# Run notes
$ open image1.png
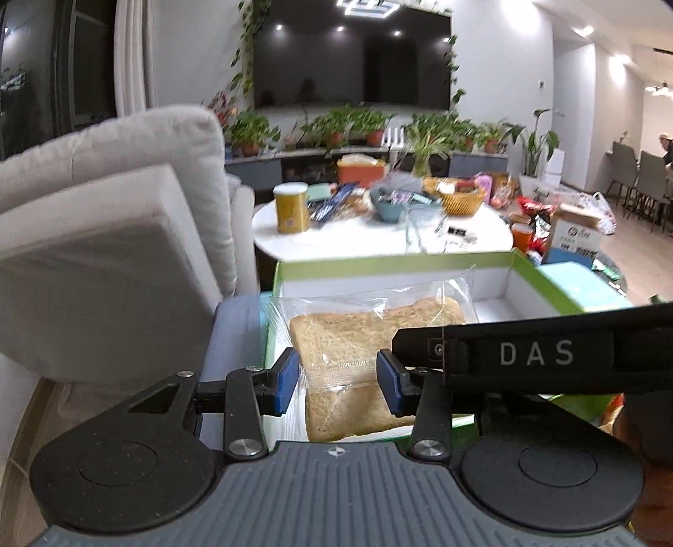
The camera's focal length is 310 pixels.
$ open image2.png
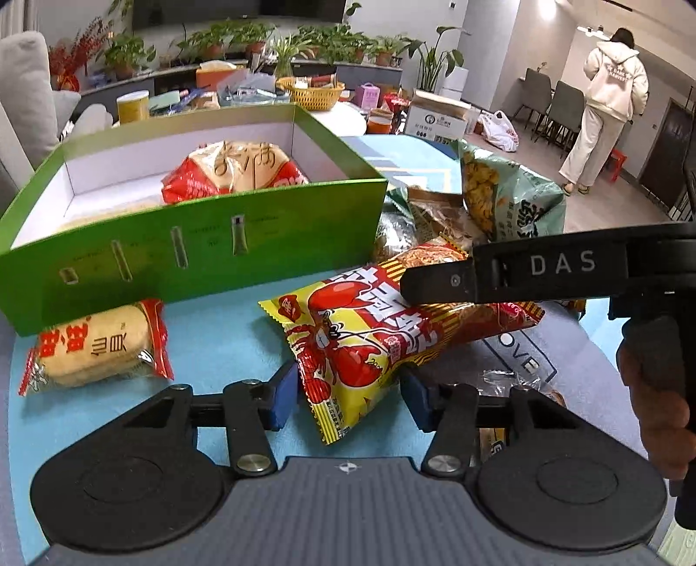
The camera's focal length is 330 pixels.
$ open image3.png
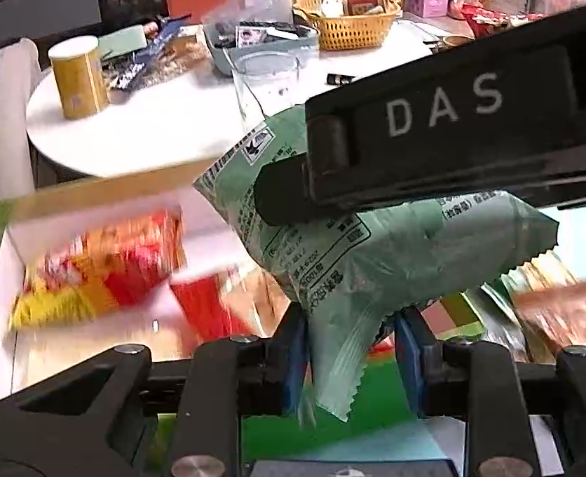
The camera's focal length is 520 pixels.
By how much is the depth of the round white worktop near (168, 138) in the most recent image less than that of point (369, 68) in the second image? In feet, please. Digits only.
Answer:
4.8
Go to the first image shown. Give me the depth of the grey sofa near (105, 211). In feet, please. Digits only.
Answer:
0.8
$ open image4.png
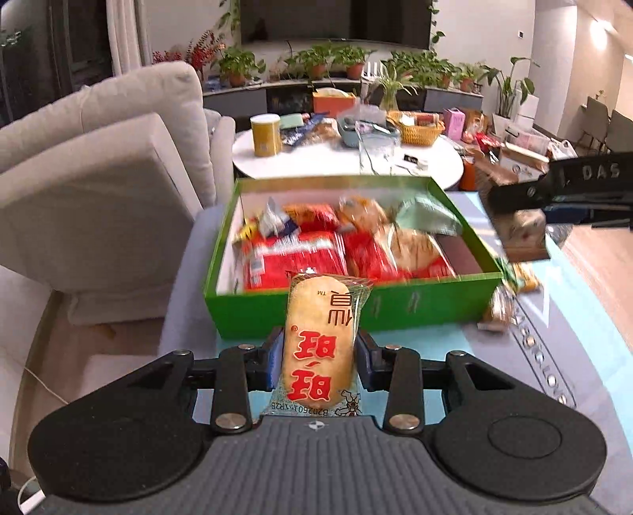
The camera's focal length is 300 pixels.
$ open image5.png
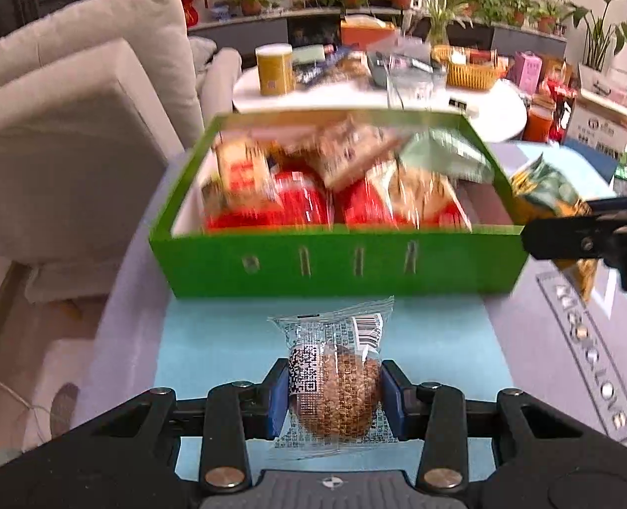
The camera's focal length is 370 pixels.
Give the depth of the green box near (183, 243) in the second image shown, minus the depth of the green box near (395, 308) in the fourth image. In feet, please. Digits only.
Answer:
-0.3
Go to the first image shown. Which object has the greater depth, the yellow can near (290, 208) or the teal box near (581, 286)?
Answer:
yellow can
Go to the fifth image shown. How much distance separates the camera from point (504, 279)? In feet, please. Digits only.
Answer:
0.9
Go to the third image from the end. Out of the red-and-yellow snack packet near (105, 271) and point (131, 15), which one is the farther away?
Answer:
point (131, 15)
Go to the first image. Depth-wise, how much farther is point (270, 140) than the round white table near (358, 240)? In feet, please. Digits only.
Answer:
4.3
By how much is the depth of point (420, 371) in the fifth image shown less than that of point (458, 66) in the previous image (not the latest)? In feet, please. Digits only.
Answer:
6.2
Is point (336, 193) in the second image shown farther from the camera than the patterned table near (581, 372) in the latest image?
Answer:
No.
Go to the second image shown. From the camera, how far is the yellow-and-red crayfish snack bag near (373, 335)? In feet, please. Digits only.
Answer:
0.5
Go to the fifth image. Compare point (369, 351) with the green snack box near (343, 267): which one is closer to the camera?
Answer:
point (369, 351)
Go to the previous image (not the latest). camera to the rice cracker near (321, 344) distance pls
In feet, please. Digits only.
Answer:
0.4
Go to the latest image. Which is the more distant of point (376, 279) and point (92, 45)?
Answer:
point (92, 45)
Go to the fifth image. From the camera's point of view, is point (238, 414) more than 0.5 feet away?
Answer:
No.
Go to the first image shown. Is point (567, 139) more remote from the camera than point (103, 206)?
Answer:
Yes.
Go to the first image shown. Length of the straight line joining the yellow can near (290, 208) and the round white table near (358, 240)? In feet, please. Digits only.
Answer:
0.6
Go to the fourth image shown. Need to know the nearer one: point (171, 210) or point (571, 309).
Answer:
point (571, 309)
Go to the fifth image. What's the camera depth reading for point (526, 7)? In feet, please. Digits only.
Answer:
6.0
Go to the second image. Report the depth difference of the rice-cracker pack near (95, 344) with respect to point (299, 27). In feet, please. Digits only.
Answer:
-5.6
